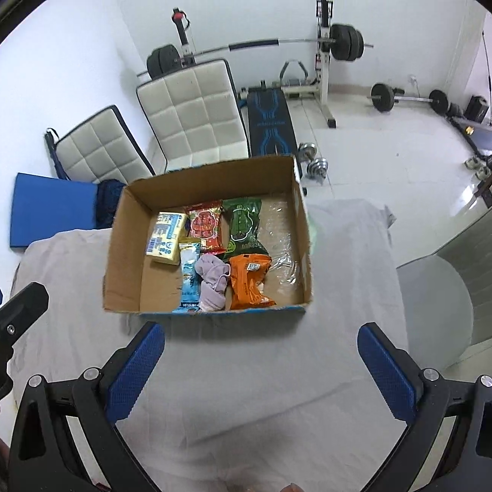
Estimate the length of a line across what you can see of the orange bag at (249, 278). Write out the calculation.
Physical span ≈ 8.7 cm
Opposite edges: (247, 253), (252, 308)
Span in the image = sqrt((252 - 247)^2 + (308 - 253)^2) = 55 px
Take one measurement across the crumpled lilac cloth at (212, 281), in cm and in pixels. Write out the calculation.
Physical span ≈ 9.5 cm
Opposite edges: (212, 254), (212, 311)
Span in the image = 311 - 254 = 57 px
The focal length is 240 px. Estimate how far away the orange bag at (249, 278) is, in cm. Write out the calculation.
Depth = focal length * physical span / span in the image = 240 * 8.7 / 55 = 38.0 cm
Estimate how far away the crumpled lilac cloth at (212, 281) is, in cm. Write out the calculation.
Depth = focal length * physical span / span in the image = 240 * 9.5 / 57 = 40.0 cm
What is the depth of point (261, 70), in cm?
147.5
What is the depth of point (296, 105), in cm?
169.2
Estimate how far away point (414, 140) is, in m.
1.421
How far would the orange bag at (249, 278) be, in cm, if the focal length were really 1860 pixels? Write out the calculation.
Depth = focal length * physical span / span in the image = 1860 * 8.7 / 55 = 294.2 cm
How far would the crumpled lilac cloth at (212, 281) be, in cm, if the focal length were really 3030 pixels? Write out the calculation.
Depth = focal length * physical span / span in the image = 3030 * 9.5 / 57 = 505.0 cm
